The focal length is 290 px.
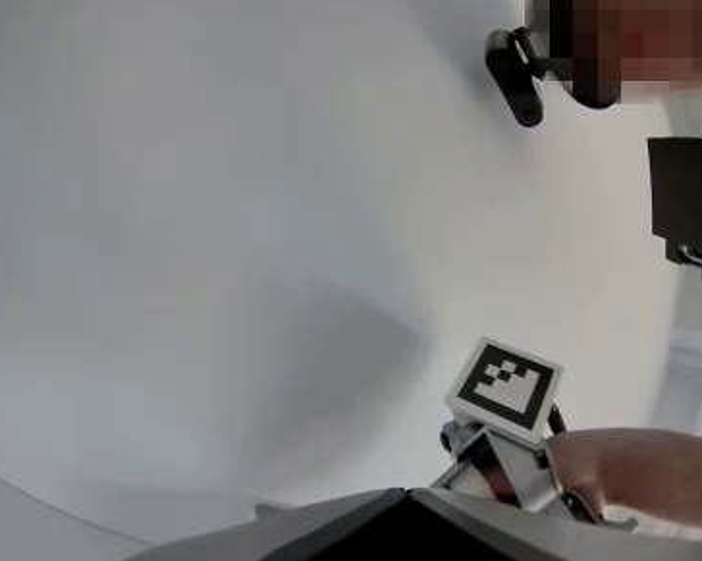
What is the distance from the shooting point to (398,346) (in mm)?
267

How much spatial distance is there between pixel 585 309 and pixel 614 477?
0.457m

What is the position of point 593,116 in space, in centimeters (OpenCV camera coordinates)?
(51.1, -39.4, 49.2)

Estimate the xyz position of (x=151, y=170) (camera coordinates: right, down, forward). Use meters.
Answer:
(-0.135, -0.078, 0.183)

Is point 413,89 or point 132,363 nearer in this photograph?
point 132,363

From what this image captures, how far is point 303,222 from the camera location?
22.9 centimetres

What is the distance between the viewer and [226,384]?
0.655 feet

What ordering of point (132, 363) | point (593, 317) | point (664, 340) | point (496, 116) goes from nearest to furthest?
point (132, 363), point (496, 116), point (593, 317), point (664, 340)

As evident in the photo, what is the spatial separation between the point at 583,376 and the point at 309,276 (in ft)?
1.990

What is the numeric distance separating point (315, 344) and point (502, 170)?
1.019ft

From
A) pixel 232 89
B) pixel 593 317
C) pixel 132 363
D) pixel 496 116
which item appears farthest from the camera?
pixel 593 317

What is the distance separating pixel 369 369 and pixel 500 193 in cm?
26.9

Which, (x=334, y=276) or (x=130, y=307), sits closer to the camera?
(x=130, y=307)

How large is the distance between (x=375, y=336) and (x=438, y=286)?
0.089 meters

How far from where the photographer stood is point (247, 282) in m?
0.210

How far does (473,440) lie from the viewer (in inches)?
5.74

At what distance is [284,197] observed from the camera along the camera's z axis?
22.3cm

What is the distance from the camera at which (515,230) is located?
35.1cm

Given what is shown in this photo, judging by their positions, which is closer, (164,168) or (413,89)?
(164,168)

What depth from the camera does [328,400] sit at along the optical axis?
23.5 centimetres

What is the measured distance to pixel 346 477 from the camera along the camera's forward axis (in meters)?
0.237

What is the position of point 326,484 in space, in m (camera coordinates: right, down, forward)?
(-0.028, 0.186, 0.228)

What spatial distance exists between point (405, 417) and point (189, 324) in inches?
8.52
